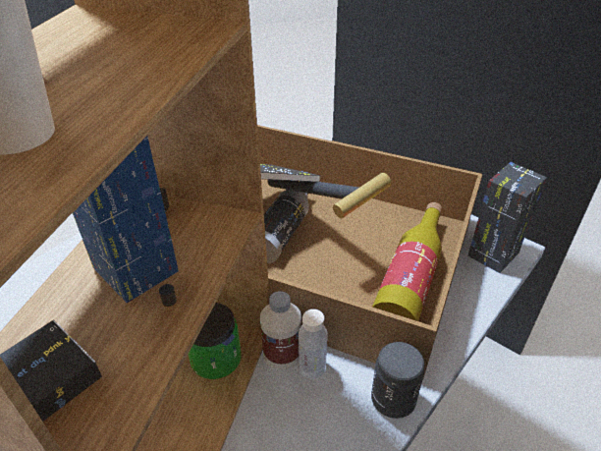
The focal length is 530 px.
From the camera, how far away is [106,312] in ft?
1.887

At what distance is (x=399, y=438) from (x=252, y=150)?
44.5 cm

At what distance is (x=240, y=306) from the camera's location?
0.848 m

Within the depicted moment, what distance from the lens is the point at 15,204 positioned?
316 mm

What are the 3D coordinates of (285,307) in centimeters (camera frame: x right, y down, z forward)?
(-2.2, 11.6, 74.9)

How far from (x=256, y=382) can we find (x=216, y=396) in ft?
0.211

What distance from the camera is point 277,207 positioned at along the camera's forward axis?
3.308 ft

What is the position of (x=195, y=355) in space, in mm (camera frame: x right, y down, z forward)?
(-151, 187, 760)

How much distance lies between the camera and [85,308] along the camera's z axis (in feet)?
1.905

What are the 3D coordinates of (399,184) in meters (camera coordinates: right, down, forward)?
(0.203, -0.085, 1.085)

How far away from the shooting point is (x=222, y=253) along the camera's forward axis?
0.645 meters

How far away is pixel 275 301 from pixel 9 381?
47.7 cm

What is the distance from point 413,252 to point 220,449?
1.444 feet

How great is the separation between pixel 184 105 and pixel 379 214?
57.2cm

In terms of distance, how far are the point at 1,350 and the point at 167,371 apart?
0.583 feet

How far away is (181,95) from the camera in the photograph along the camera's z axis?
16.93 inches

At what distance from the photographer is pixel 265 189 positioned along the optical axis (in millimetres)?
1164

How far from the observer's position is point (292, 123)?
2744 mm
